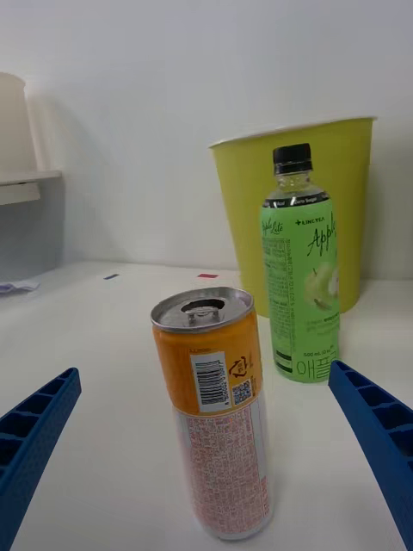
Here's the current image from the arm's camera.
1. Ignore everything else; how wide is the bottle?
A: 0.5 in
B: 4.9 in
C: 2.3 in
D: 1.1 in
C
2. The black cap, length end to end?
A: 0.6 in
B: 1.1 in
B
3. How long would the bottle be if I held it up to a ruler?
A: 4.3 in
B: 8.0 in
B
